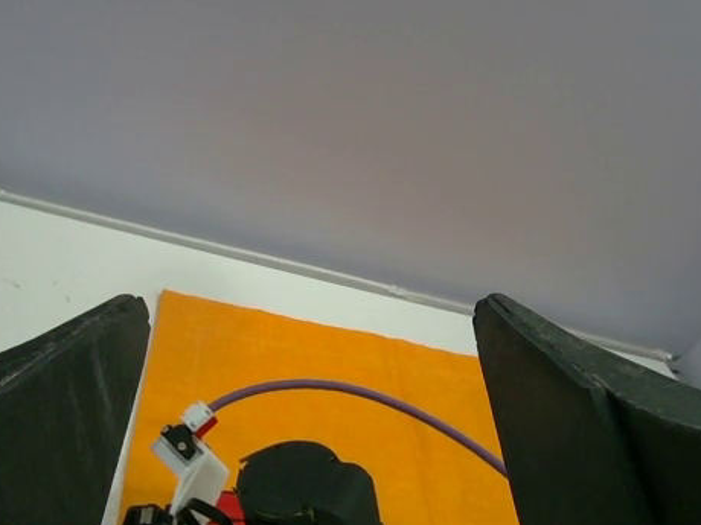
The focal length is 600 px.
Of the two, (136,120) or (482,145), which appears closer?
(136,120)

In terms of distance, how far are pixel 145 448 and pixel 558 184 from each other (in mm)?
596

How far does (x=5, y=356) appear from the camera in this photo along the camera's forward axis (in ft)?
0.328

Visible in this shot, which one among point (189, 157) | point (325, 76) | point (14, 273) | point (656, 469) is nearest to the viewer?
point (656, 469)

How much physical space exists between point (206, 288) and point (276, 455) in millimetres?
402

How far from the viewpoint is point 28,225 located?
66.9cm

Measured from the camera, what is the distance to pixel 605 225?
2.787 ft

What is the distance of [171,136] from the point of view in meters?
0.693

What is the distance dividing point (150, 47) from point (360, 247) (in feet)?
1.214

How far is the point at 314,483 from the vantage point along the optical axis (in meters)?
0.313

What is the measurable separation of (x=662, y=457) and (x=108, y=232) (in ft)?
2.390

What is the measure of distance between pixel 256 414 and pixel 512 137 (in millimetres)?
451

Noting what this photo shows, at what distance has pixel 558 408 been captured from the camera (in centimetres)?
10.0

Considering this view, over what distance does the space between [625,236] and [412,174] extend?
0.344m

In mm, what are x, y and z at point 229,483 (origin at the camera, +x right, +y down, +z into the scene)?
(-104, 189, 514)

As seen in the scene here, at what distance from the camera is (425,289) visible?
88.9 centimetres

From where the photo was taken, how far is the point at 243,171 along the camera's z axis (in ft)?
2.404

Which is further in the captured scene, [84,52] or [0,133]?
[0,133]

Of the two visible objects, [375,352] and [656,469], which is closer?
[656,469]

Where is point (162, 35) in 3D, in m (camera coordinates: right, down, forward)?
(-0.201, -0.242, 0.619)

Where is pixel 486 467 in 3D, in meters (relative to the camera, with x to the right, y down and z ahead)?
(0.145, 0.219, 0.646)

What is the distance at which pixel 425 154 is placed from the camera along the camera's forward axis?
74.5 cm

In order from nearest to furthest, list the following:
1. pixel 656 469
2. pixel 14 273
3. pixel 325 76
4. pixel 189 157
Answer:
pixel 656 469 → pixel 14 273 → pixel 325 76 → pixel 189 157
